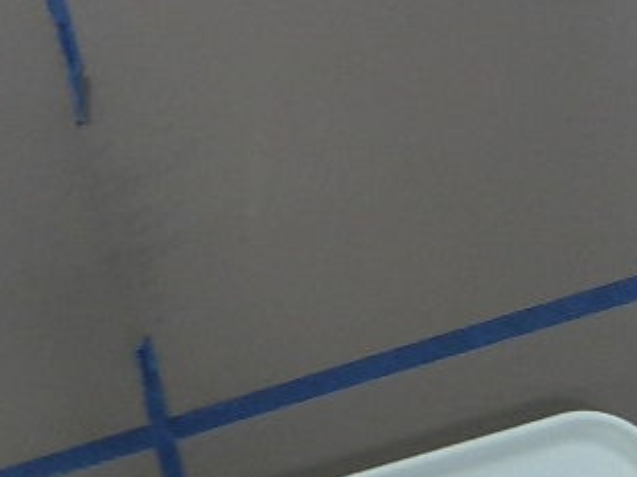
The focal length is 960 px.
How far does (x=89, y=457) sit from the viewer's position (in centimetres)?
44.2

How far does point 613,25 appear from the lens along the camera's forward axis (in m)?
0.421

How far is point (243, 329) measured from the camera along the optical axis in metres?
0.436

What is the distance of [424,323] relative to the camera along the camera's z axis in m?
0.421

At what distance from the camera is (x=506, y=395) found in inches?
16.22

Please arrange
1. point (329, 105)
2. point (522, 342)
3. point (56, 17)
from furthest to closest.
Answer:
1. point (56, 17)
2. point (329, 105)
3. point (522, 342)

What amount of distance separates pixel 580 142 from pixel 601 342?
87mm

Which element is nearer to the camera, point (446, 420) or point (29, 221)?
point (446, 420)

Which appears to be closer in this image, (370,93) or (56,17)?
(370,93)

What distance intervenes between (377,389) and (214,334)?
77 mm

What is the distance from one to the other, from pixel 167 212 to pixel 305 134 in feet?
0.242

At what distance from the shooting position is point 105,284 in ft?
1.475

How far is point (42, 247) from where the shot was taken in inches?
18.01

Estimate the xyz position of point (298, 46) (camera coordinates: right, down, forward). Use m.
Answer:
(-0.009, -0.091, 0.446)

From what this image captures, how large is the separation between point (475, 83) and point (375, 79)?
0.046 meters

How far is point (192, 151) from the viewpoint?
450mm

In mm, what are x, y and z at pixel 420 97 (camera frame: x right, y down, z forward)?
(47, -64, 433)

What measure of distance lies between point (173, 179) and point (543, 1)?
7.48 inches

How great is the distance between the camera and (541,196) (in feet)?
1.372

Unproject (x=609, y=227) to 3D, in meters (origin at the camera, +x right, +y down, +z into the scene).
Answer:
(0.126, -0.005, 0.411)

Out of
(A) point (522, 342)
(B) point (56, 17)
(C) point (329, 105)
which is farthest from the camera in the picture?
(B) point (56, 17)

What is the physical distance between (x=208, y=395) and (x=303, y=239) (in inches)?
3.20

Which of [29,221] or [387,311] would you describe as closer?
[387,311]
